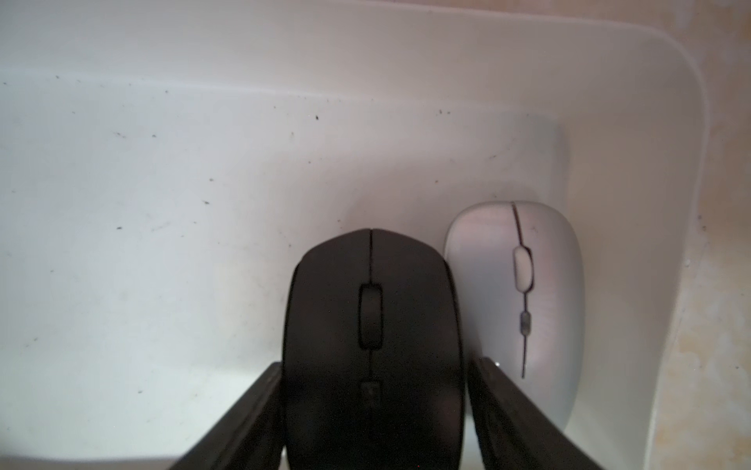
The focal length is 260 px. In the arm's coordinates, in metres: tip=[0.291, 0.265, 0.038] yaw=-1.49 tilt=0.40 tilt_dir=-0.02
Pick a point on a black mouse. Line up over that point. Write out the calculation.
Black mouse: pixel (372, 325)
Going straight down, the gripper lands at: (377, 382)
Offset right in the image ≈ -0.002 m
Offset up in the image ≈ 0.026 m
Image right, in the arm's axes = (cos(yaw), sin(yaw)) = (cos(-1.49), sin(-1.49)) = (0.081, -0.997)
Image up, in the arm's axes = (-sin(yaw), cos(yaw)) = (0.997, 0.081)
Move = offset right * image right + offset up * image up = -0.002 * (0.081, -0.997) + 0.026 * (0.997, 0.081) = (0.026, 0.004) m
New position = tip + move = (0.291, 0.265) + (0.026, 0.004) = (0.317, 0.269) m
Length of the move = sqrt(0.026^2 + 0.004^2) = 0.026 m
Lined up already (within 0.02 m)? 0.026 >= 0.02, so no
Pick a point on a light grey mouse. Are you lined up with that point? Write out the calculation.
Light grey mouse: pixel (516, 293)
Going straight down, the gripper lands at: (377, 382)
Offset right in the image ≈ 0.052 m
Offset up in the image ≈ 0.030 m
Image right, in the arm's axes = (cos(yaw), sin(yaw)) = (cos(-1.49), sin(-1.49)) = (0.081, -0.997)
Image up, in the arm's axes = (-sin(yaw), cos(yaw)) = (0.997, 0.081)
Move = offset right * image right + offset up * image up = 0.052 * (0.081, -0.997) + 0.030 * (0.997, 0.081) = (0.034, -0.049) m
New position = tip + move = (0.291, 0.265) + (0.034, -0.049) = (0.325, 0.216) m
Length of the move = sqrt(0.034^2 + (-0.049)^2) = 0.060 m
Lined up (within 0.02 m)? 0.060 >= 0.02, so no
